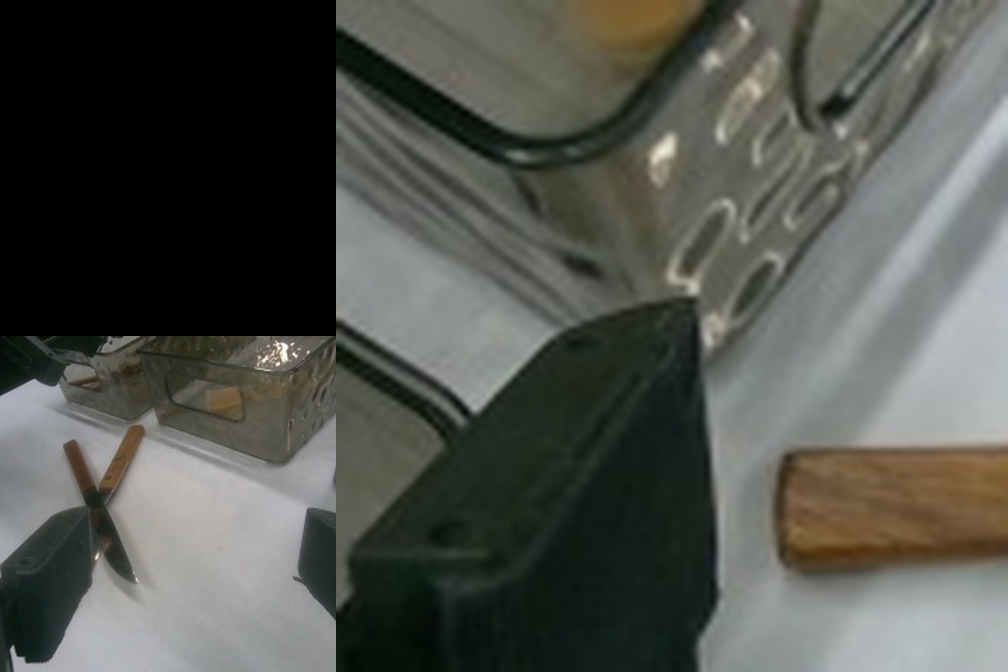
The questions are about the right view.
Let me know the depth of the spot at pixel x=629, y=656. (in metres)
0.087
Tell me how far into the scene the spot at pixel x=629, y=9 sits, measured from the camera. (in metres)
0.214
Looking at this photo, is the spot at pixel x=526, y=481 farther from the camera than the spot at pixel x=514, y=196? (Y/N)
N
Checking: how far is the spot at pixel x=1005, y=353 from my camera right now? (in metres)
0.194
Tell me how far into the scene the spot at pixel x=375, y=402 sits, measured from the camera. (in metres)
0.205
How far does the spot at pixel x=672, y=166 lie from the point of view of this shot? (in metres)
0.142
